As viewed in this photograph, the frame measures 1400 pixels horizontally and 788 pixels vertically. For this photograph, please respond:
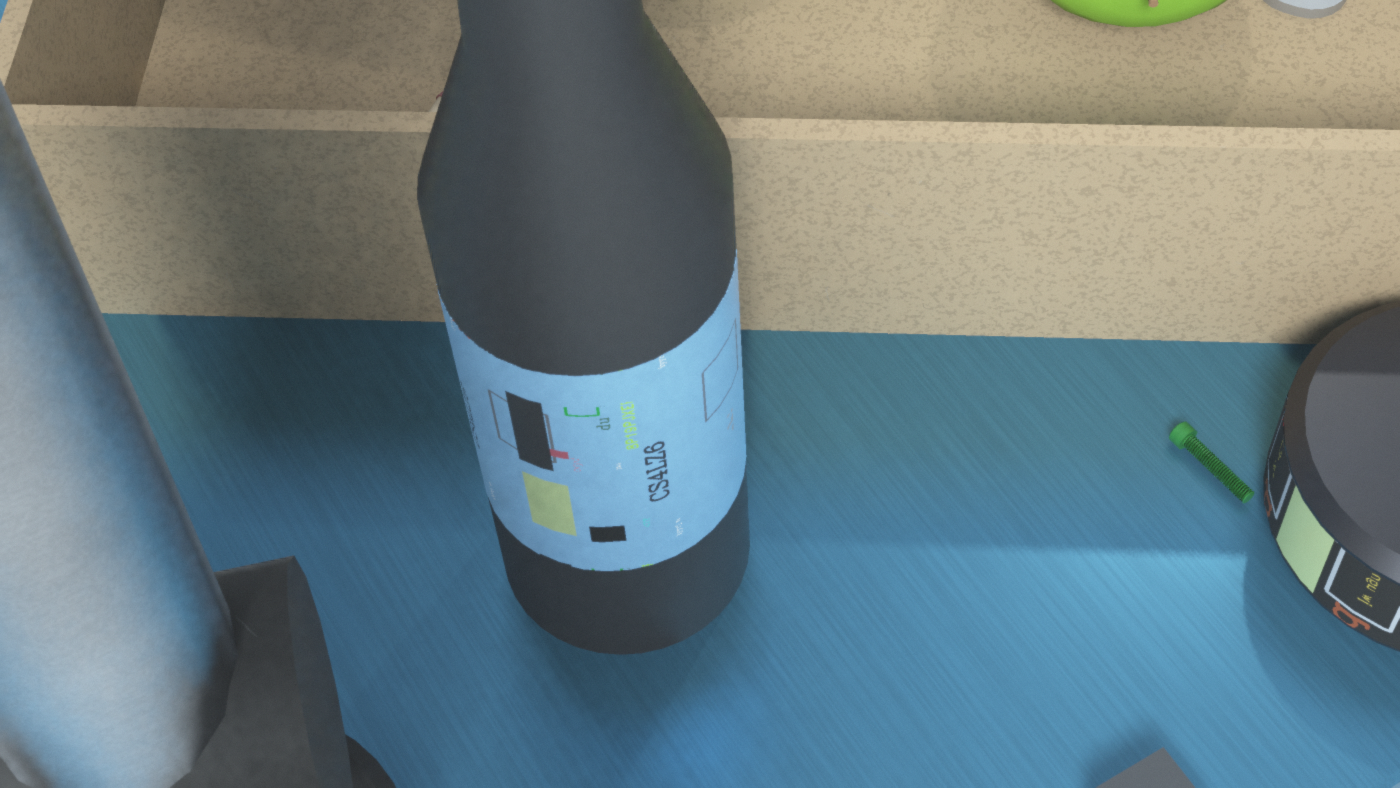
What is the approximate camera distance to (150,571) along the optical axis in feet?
1.056

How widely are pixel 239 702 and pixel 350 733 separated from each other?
13.2 cm

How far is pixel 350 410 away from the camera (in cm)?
53.9

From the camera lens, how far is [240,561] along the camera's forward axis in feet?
1.690

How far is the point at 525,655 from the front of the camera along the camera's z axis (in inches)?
19.58

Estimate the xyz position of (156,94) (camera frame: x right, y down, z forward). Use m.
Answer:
(-0.155, -0.085, 0.600)

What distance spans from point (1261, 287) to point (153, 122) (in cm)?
27.1

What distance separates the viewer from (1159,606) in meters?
0.497

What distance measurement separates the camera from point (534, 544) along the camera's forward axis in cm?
46.4

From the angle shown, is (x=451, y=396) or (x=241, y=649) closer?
(x=241, y=649)

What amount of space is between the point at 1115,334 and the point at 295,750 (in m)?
0.264

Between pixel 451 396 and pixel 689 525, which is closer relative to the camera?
pixel 689 525

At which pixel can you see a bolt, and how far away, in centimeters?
(1209, 460), 51.4 centimeters

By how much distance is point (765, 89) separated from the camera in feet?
1.938

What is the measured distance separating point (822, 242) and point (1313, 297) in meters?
0.123

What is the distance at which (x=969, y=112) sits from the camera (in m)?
0.583

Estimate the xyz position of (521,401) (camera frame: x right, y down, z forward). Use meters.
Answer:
(-0.035, 0.001, 0.413)

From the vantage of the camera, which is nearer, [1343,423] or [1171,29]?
[1343,423]
